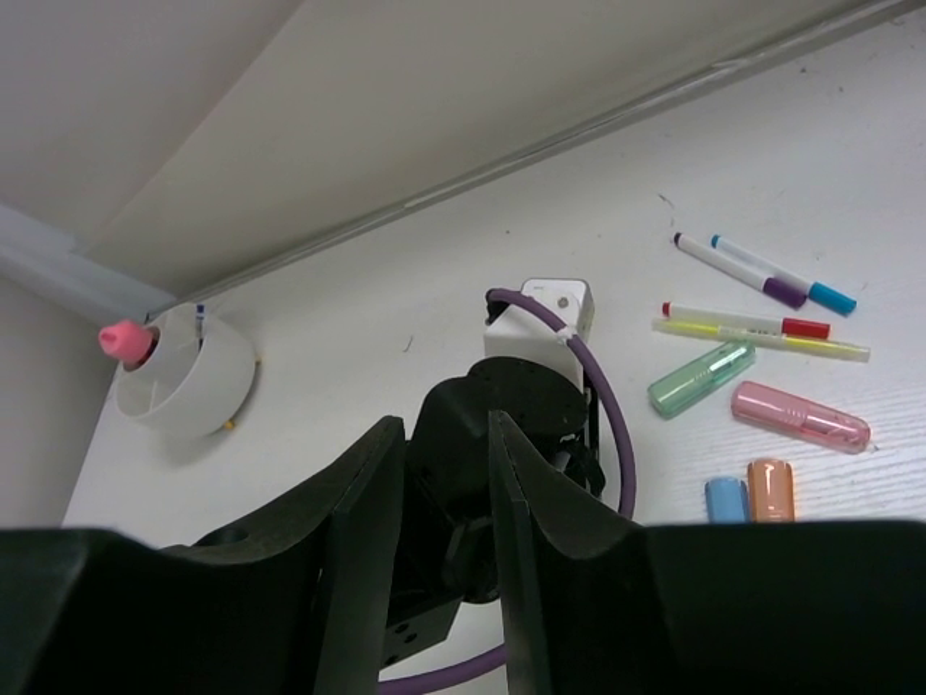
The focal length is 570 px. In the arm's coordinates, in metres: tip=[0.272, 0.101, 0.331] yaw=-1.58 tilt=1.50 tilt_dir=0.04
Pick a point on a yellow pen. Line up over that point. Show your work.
Yellow pen: pixel (825, 348)
Where the gripper would land: (685, 617)
Gap right in the image ≈ 0.135 m
Gap up in the image ≈ 0.164 m
Image right, in the arm's axes = (cos(yaw), sin(yaw)) = (cos(-1.58), sin(-1.58)) = (-0.009, -1.000)
Image up, in the arm's axes = (-sin(yaw), cos(yaw)) = (1.000, -0.009)
Move = gap right × image right + gap up × image up = 0.135 × (-0.009, -1.000) + 0.164 × (1.000, -0.009) = (0.163, -0.136) m
New position = tip + move = (0.272, 0.101) + (0.163, -0.136) = (0.435, -0.035) m
Distance to move = √(0.163² + (-0.136)²) = 0.212 m
Lined up already (within 0.02 m)? 0.212 ≥ 0.02, so no
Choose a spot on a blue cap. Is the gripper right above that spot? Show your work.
Blue cap: pixel (825, 296)
Where the gripper would land: (685, 617)
Gap right in the image ≈ 0.148 m
Gap up in the image ≈ 0.203 m
Image right, in the arm's axes = (cos(yaw), sin(yaw)) = (cos(-1.58), sin(-1.58)) = (-0.009, -1.000)
Image up, in the arm's axes = (-sin(yaw), cos(yaw)) = (1.000, -0.009)
Move = gap right × image right + gap up × image up = 0.148 × (-0.009, -1.000) + 0.203 × (1.000, -0.009) = (0.202, -0.150) m
New position = tip + move = (0.272, 0.101) + (0.202, -0.150) = (0.474, -0.049) m
Distance to move = √(0.202² + (-0.150)²) = 0.252 m
Lined up (within 0.02 m)? 0.252 ≥ 0.02, so no
